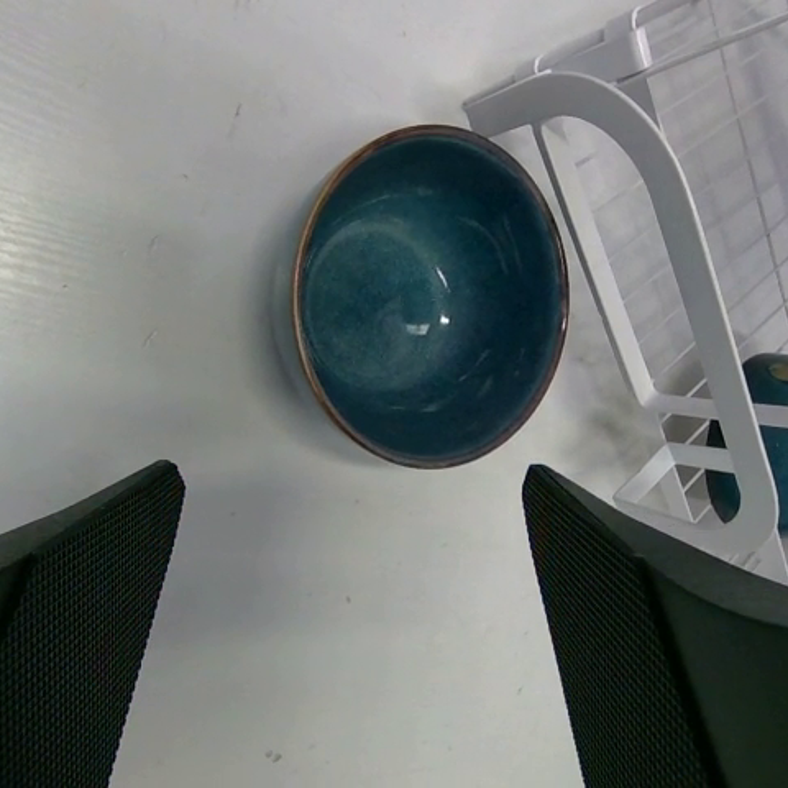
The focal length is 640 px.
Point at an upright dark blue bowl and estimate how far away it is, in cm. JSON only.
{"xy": [432, 296], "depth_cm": 33.4}
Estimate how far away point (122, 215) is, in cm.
26.0
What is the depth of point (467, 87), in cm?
34.1
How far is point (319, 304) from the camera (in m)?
0.301
